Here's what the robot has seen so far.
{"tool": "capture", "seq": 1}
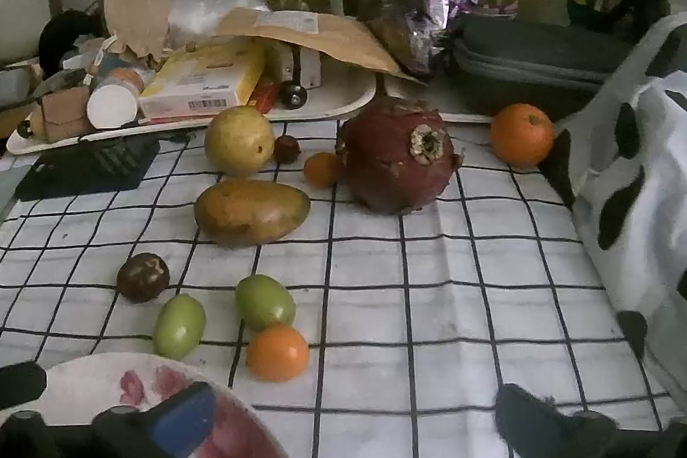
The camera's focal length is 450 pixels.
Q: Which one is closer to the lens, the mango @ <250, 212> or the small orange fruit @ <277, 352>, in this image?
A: The small orange fruit
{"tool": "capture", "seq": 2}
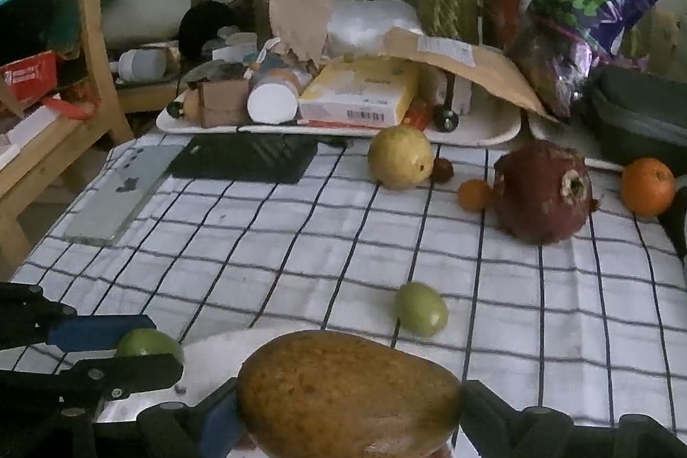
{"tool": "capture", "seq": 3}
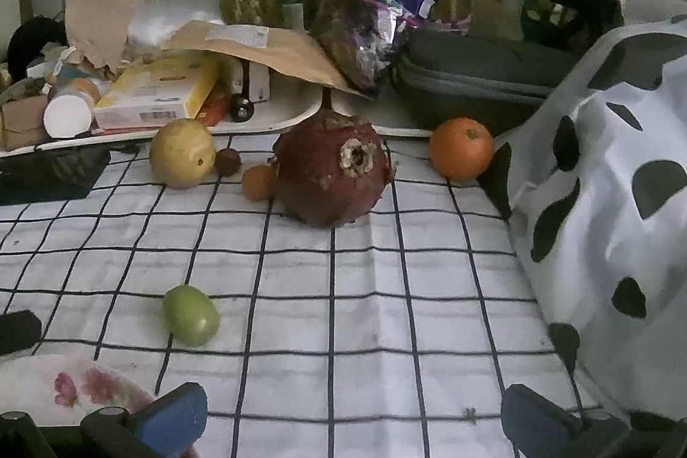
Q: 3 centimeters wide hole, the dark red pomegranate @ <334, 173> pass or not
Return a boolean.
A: False
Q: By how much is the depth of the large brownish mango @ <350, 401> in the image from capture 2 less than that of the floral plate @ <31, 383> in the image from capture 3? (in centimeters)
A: 7.5 centimeters
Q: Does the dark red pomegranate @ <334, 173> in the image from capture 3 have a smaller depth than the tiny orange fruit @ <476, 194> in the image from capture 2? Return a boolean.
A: True
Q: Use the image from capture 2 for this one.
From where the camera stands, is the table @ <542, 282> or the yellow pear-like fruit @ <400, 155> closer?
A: The table
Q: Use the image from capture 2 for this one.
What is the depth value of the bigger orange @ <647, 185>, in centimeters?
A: Around 30.7 centimeters
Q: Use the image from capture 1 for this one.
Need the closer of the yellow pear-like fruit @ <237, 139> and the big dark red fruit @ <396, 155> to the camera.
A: The big dark red fruit
